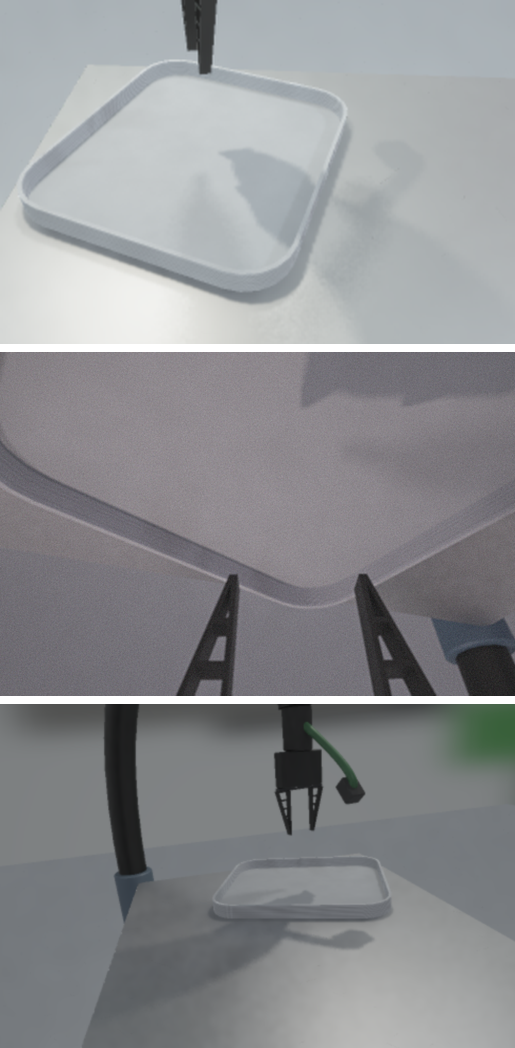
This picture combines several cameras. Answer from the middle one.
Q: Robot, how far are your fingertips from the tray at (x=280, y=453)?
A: 114mm
